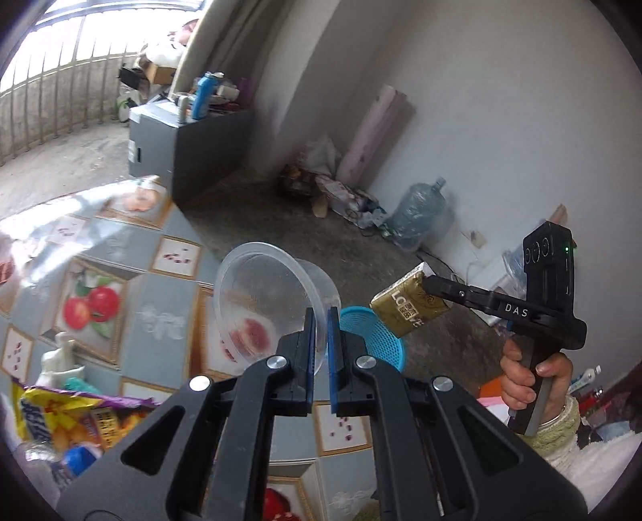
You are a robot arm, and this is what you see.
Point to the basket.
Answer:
[373, 337]
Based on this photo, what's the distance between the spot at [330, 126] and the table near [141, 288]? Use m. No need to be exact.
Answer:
Looks like 1.60 m.
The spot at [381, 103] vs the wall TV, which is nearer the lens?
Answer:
This photo doesn't show any wall TV.
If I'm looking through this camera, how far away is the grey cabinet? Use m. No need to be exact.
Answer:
Depth: 0.77 m.
